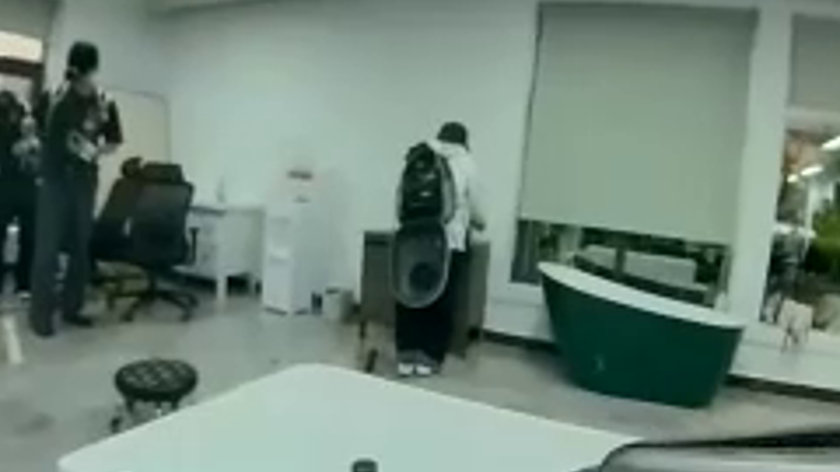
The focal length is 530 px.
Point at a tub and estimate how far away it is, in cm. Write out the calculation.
Position in the image: (642, 347)
Opposite edges: (550, 319), (724, 371)
Size in pixels = √((724 - 550)² + (371 - 319)²) = 182 px
Actual size ≈ 105.6 cm
Distance = focal length × actual size / size in pixels = 530 × 105.6 / 182 = 307.5 cm
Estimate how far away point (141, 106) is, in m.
4.595
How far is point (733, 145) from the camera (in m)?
3.350
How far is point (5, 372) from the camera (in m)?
2.133
